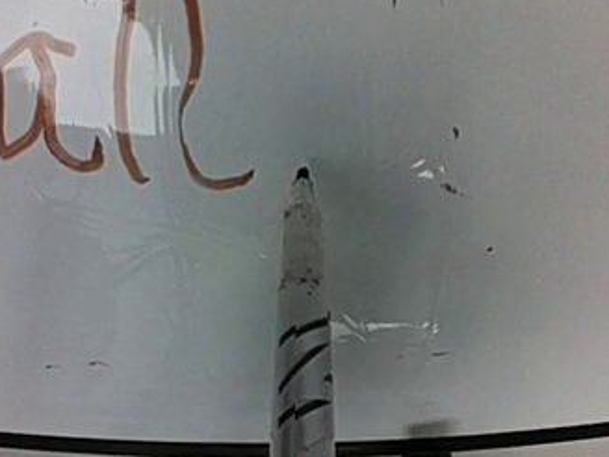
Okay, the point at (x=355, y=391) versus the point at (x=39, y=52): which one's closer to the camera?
point at (x=39, y=52)
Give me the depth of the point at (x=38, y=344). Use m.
0.157
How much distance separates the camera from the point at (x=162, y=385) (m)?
0.164
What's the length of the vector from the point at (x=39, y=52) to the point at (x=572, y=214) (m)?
0.132
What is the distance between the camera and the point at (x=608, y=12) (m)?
0.132
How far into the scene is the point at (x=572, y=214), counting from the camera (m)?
0.151
